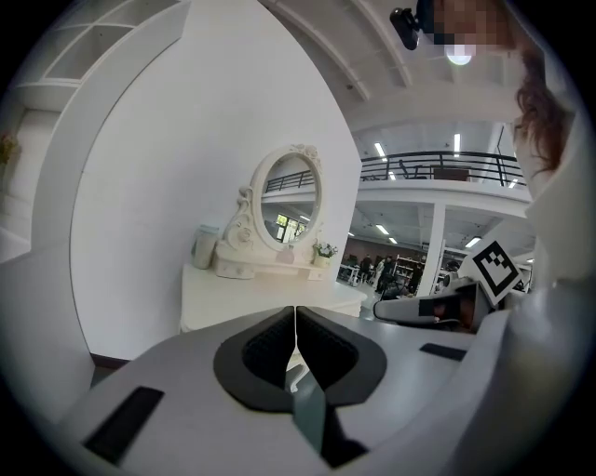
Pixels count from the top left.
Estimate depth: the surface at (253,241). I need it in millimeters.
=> around 709 millimetres
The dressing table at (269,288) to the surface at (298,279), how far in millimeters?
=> around 297 millimetres
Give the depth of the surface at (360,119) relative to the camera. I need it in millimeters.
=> around 3296 millimetres
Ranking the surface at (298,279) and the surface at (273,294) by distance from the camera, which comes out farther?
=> the surface at (298,279)
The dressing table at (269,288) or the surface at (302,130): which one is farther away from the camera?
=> the surface at (302,130)
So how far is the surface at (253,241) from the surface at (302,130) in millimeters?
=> around 799 millimetres
